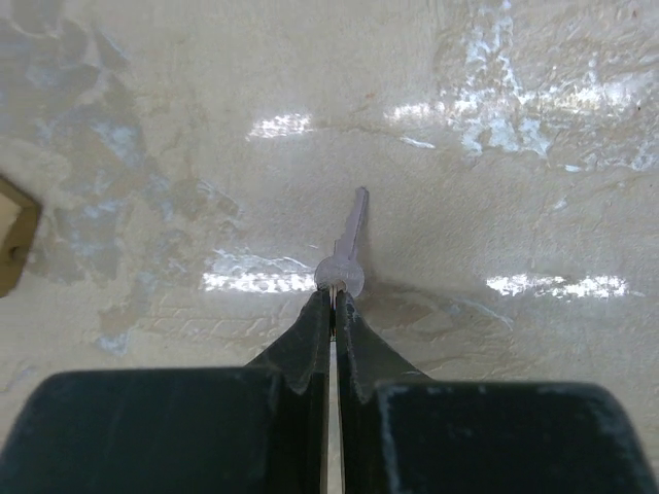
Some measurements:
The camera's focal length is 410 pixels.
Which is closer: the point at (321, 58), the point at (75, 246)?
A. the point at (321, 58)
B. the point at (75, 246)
A
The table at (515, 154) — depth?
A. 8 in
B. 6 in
B
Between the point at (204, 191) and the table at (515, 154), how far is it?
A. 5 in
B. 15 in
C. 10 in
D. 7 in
A
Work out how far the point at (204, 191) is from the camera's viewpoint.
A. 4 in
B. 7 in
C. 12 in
B
